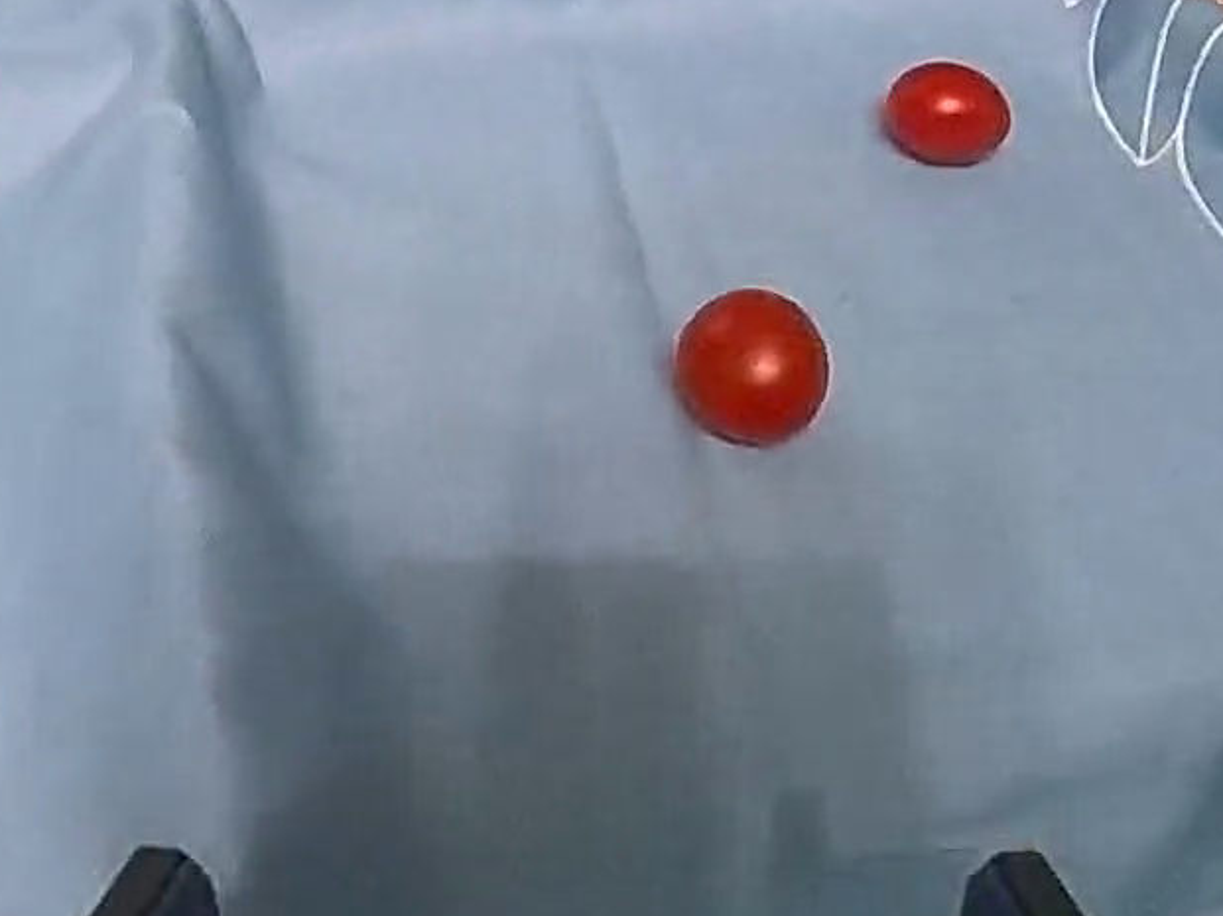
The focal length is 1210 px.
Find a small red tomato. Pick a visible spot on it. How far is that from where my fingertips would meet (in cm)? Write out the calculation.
Where the fingertips would meet: pixel (602, 868), depth ≈ 13.1 cm
Small red tomato: pixel (749, 355), depth ≈ 21.3 cm
Forward = object depth − fingertip depth = 21.3 − 13.1 = 8.2 cm
Right of the fingertips ≈ 2.6 cm
Down from the fingertips ≈ -7.0 cm
Distance = √(forward² + right² + down²) = √(8.2² + 2.6² + (-7.0)²) = 11.1 cm
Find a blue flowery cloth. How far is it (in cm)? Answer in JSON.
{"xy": [4, 347], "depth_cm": 21.8}
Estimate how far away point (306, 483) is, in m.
0.207
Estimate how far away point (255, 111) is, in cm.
26.7
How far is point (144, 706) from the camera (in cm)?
18.1
